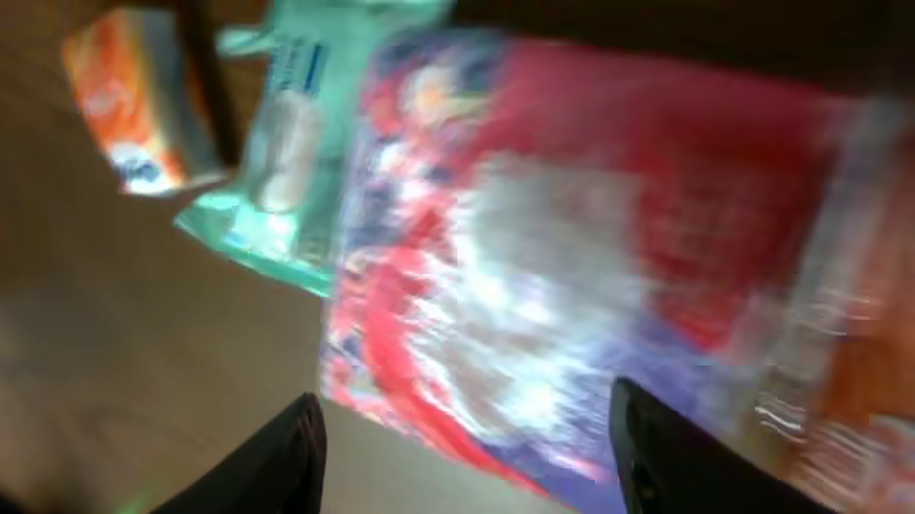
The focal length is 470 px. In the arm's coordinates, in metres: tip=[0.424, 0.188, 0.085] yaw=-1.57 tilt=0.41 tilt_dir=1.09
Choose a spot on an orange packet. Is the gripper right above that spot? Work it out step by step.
Orange packet: pixel (125, 63)
Spot straight below the gripper: (502, 350)
Error right in the picture ~ -0.160 m
Error up in the picture ~ 0.086 m
Picture right, in the arm's axes = (cos(yaw), sin(yaw)) = (cos(-1.57), sin(-1.57)) = (0.001, -1.000)
Picture up, in the arm's axes = (-sin(yaw), cos(yaw)) = (1.000, 0.001)
Move = error right * picture right + error up * picture up = -0.160 * (0.001, -1.000) + 0.086 * (1.000, 0.001) = (0.086, 0.160) m
Goal = tip + move = (0.424, 0.188) + (0.086, 0.160) = (0.510, 0.348) m
Distance to move = sqrt(0.086**2 + 0.160**2) = 0.182 m
Lined up (within 0.02 m)? 0.182 >= 0.02, so no
